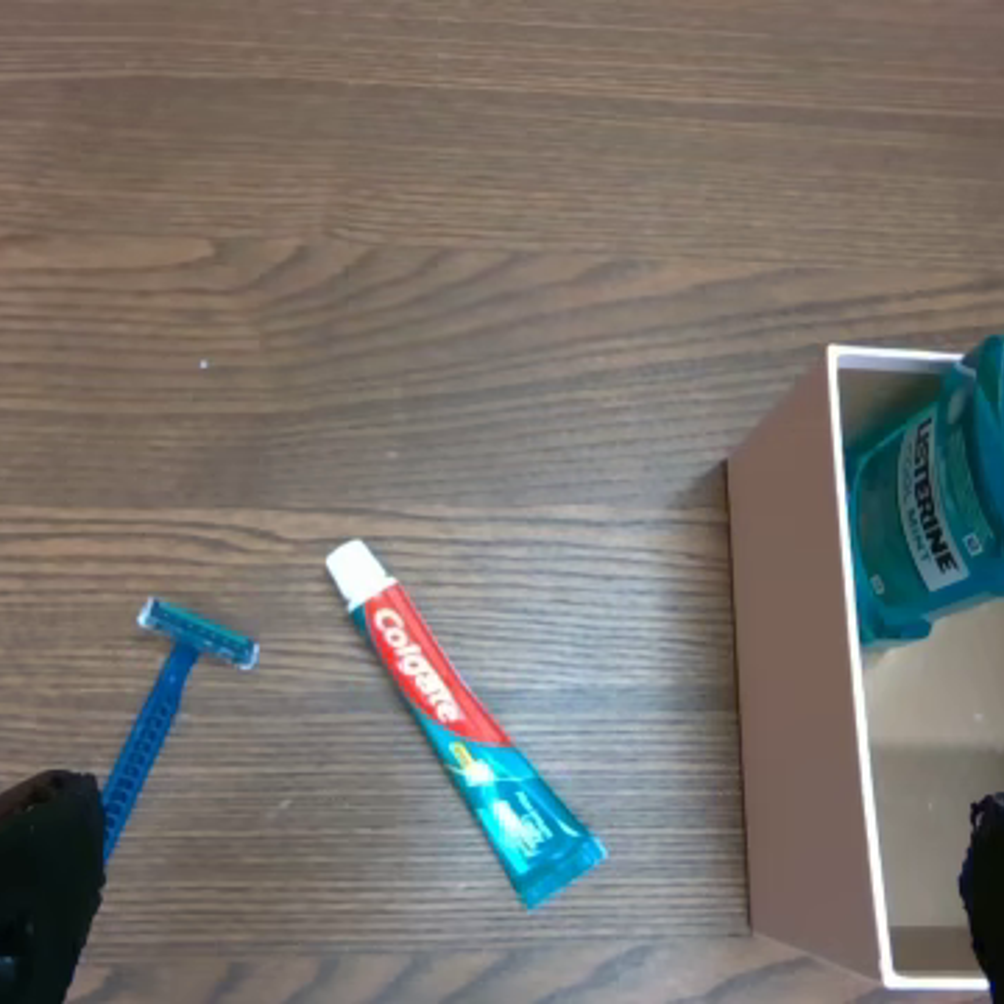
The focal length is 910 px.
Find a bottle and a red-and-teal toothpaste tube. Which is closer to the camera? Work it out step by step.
Bottle: at (988, 478), depth ≈ 25.0 cm
Red-and-teal toothpaste tube: at (548, 849), depth ≈ 31.7 cm
Comparison: 25.0 < 31.7
Closer to the camera: bottle
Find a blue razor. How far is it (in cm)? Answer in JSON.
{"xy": [196, 637], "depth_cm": 31.9}
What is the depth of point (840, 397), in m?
0.30
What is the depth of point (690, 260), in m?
0.41
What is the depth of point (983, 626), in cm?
37.0
